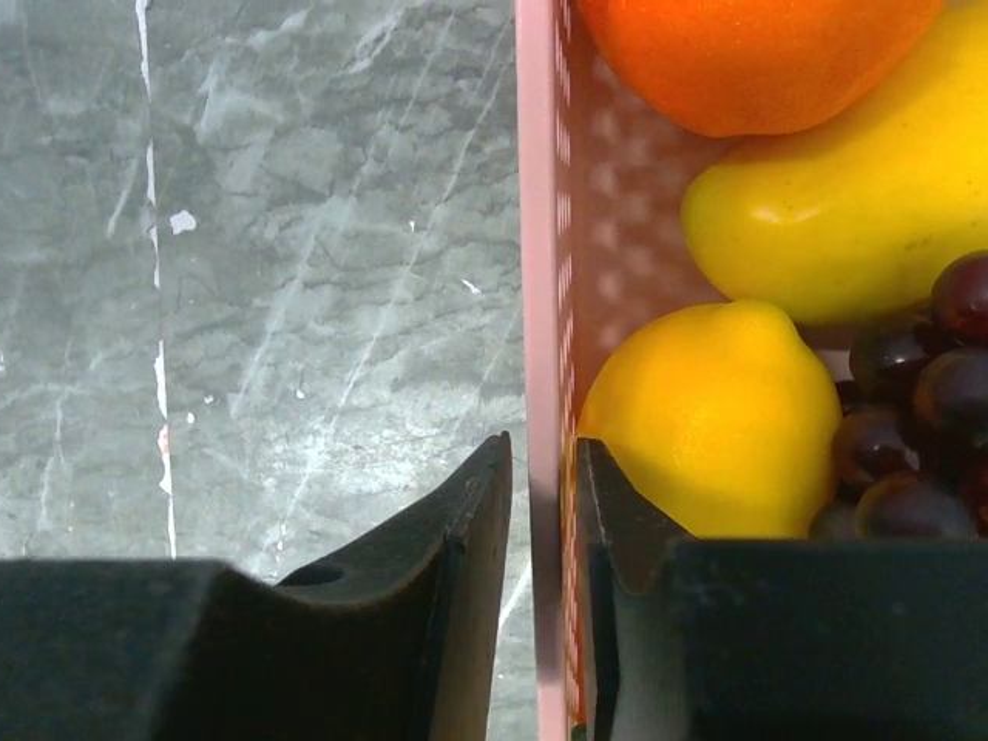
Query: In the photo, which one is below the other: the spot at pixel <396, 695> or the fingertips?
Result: The spot at pixel <396, 695>.
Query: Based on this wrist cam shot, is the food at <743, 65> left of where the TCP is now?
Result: No.
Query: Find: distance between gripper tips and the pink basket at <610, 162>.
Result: About 0.086 metres.
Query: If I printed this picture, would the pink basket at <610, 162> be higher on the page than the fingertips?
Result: Yes.
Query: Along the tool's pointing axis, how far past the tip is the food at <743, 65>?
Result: About 0.039 metres.
